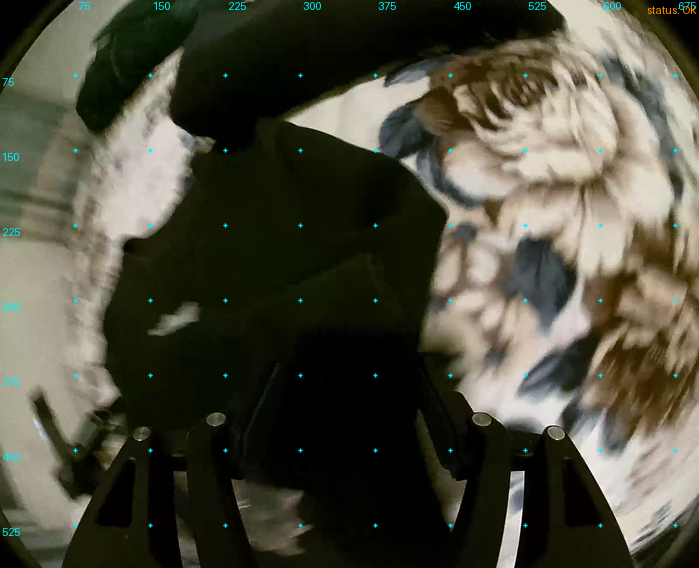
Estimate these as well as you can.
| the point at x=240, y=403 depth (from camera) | 9 cm |
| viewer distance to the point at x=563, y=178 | 8 cm |
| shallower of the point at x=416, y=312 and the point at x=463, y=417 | The point at x=463, y=417 |
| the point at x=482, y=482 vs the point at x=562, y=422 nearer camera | The point at x=482, y=482 |
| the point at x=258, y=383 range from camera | 10 cm |
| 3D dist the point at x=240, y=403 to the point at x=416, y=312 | 8 cm |
